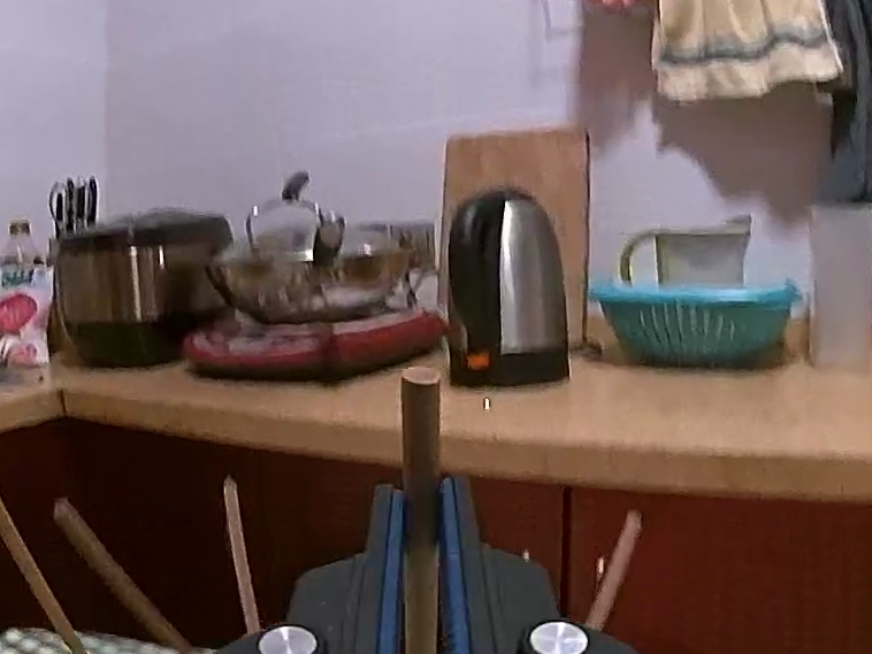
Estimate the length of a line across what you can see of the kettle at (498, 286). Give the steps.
True size ≈ 14.0 cm
Opposite edges: (447, 289), (562, 284)
Size in pixels = √((562 − 447)² + (289 − 284)²) = 115 px
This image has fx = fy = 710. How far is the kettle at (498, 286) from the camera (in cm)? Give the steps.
Depth = focal length × true size ÷ size in pixels = 710 × 14.0 ÷ 115 = 86.4 cm
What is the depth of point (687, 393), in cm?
74.3
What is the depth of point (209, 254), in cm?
114.5
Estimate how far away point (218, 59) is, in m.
1.461
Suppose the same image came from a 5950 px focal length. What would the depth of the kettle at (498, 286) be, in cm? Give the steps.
Depth = focal length × true size ÷ size in pixels = 5950 × 14.0 ÷ 115 = 724.3 cm
